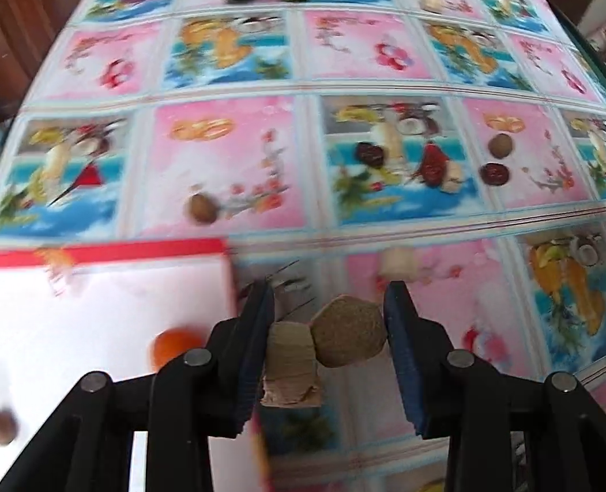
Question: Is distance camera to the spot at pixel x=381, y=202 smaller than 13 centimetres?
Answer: No

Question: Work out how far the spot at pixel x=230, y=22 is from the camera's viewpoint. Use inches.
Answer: Around 13.1 inches

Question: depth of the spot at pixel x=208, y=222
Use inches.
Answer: Around 9.6 inches

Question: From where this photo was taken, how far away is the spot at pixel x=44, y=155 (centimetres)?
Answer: Around 25.0 centimetres

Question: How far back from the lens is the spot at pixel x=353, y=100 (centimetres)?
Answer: Around 29.4 centimetres

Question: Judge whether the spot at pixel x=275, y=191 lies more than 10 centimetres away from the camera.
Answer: Yes

